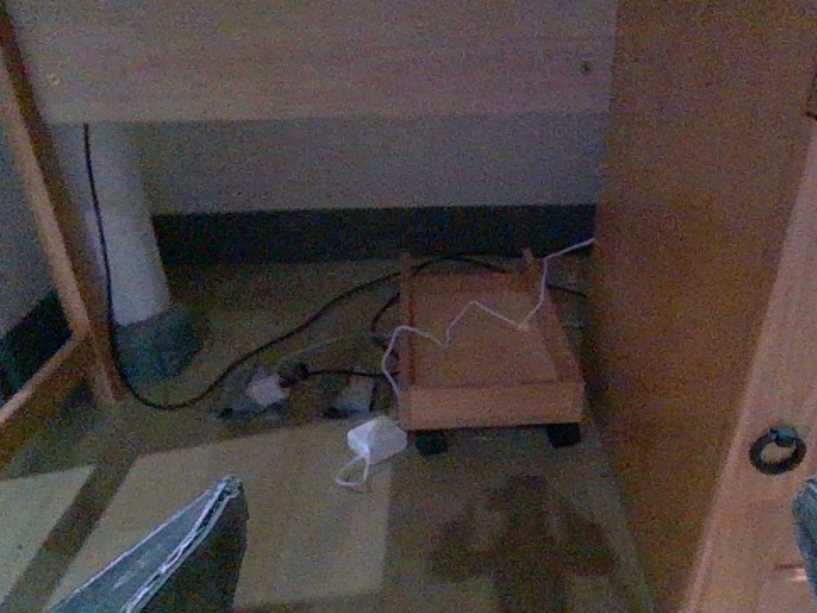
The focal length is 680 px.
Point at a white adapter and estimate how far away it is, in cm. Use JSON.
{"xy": [378, 439], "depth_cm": 93.6}
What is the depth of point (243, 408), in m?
1.040
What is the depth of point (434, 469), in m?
0.905
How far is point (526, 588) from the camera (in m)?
0.750
